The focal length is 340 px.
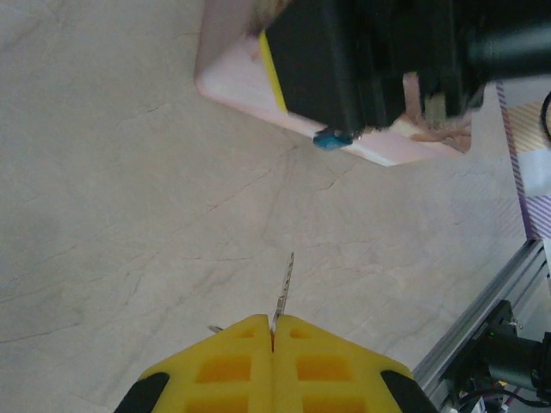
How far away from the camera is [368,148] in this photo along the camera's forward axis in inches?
12.72

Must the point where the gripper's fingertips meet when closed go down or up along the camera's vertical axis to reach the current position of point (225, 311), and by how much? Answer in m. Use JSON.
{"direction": "down", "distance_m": 0.042}

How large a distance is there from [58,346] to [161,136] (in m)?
0.142

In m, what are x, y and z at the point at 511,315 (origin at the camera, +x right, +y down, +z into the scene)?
(0.385, 0.172, 0.534)

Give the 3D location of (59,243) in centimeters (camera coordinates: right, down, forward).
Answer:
(-12.2, 2.1, 19.4)

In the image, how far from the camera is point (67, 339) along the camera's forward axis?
19.3 cm

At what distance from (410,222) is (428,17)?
33.0cm

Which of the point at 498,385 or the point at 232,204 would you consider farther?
the point at 498,385

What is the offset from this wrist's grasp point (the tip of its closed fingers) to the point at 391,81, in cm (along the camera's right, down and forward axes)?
(4.5, -8.3, 3.5)

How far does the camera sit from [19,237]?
0.600 feet

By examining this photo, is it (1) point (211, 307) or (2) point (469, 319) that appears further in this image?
(2) point (469, 319)

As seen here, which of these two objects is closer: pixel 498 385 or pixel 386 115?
pixel 386 115

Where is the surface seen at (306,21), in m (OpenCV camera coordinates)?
(0.013, -0.068, 0.122)

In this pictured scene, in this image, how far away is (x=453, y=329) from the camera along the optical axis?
442mm

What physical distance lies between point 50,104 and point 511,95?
732 millimetres

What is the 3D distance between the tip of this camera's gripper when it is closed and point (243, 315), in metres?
0.176

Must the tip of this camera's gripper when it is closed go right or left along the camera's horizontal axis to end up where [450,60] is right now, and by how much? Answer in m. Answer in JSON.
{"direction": "right", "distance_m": 0.054}

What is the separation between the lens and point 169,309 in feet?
0.749

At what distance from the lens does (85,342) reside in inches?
7.81

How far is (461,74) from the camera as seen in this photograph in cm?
11.7

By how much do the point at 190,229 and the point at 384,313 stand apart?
23.7 cm

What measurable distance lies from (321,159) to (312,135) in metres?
0.026

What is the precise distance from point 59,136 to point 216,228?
0.379ft

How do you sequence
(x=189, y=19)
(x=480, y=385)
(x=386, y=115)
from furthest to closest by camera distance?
1. (x=480, y=385)
2. (x=189, y=19)
3. (x=386, y=115)

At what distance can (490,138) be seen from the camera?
0.546 meters

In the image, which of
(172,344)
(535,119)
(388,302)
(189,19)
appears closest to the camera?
(172,344)

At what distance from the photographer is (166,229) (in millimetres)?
231
